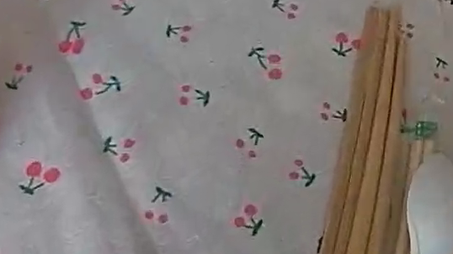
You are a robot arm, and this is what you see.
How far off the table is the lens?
193 mm.

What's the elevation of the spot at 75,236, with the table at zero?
0 mm.

